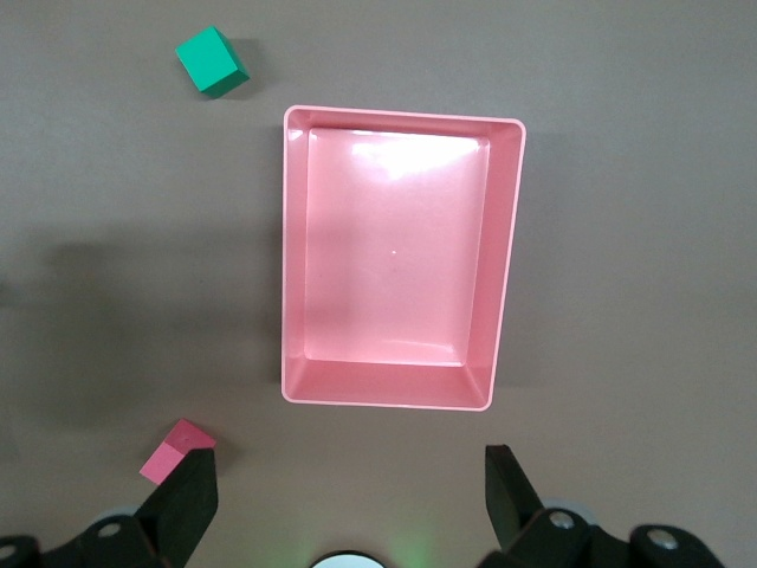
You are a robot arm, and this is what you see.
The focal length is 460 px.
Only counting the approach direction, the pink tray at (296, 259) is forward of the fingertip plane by 39 cm.
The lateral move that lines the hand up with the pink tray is 9 cm left.
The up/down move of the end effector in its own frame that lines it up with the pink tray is 5 cm up.
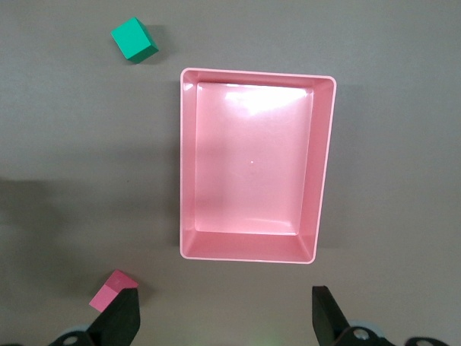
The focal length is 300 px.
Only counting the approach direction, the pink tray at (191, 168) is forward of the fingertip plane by 39 cm.
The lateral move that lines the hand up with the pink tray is 9 cm left.
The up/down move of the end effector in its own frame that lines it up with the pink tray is 4 cm up.
